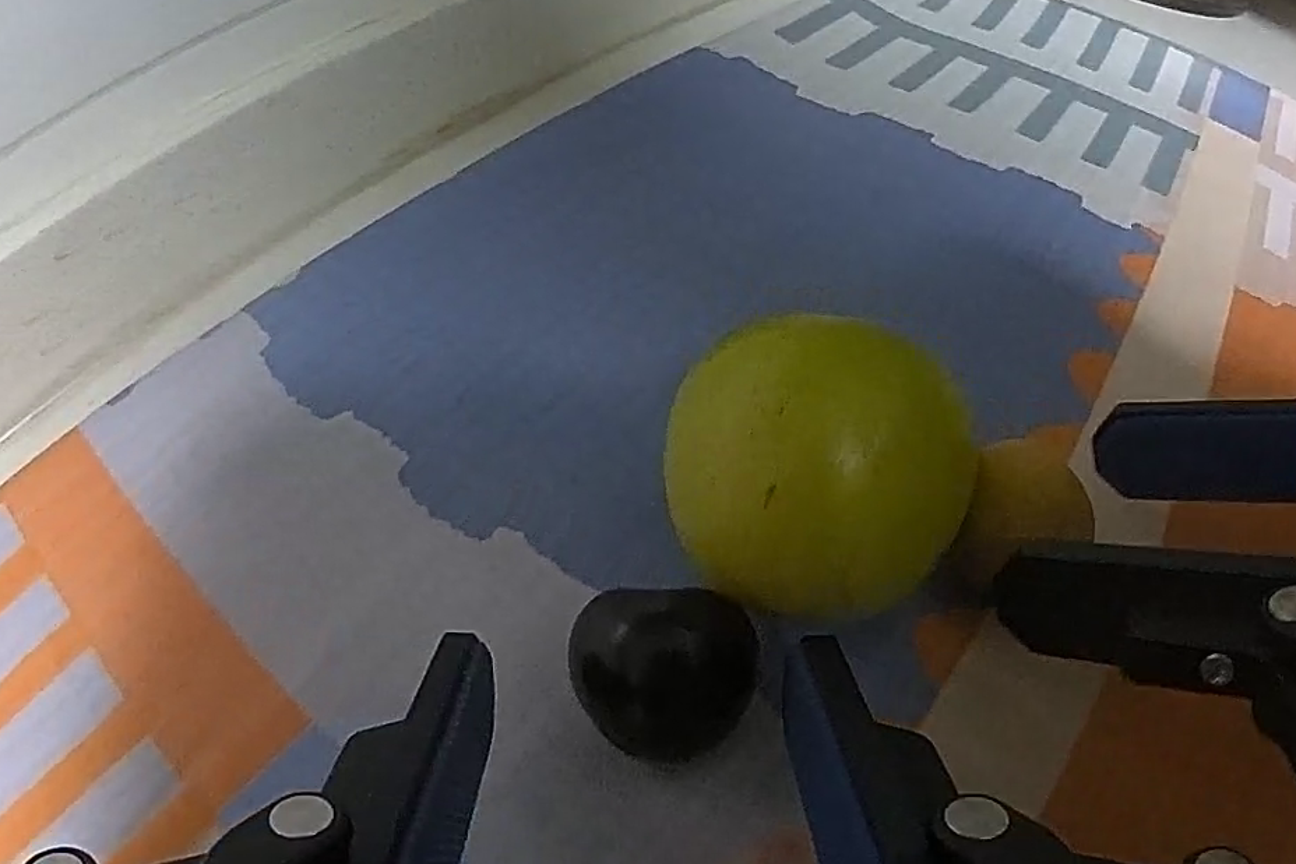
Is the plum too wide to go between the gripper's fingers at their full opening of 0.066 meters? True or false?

False

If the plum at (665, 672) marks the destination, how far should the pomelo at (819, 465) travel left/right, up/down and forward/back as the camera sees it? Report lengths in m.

0.021 meters left, 0.029 meters down, 0.001 meters forward

